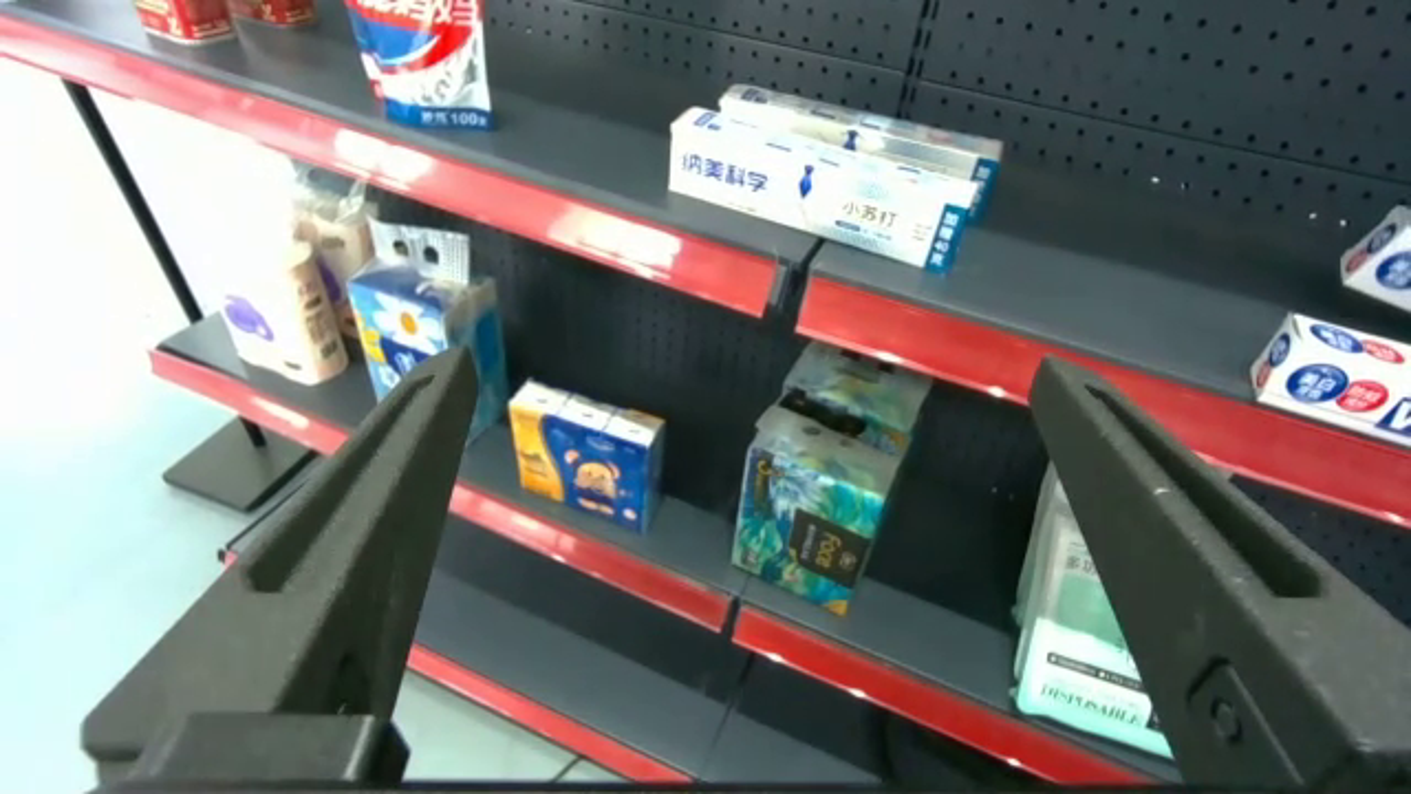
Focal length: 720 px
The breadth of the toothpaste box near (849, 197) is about 6.2 centimetres.
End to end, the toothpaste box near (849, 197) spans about 21.7 centimetres.
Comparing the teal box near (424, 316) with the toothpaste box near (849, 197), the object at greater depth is the teal box.
